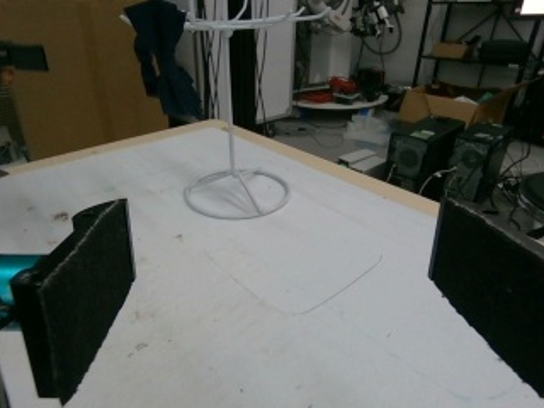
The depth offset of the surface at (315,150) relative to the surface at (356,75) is -0.77m.
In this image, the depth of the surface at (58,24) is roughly 1.71m.
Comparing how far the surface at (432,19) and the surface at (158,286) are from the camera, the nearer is the surface at (158,286).
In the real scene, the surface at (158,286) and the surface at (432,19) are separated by 3.36m, point to point.
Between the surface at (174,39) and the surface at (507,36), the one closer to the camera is the surface at (174,39).
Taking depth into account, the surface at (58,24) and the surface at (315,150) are 1.58m apart.
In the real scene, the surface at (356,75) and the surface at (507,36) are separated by 1.05m, point to point.
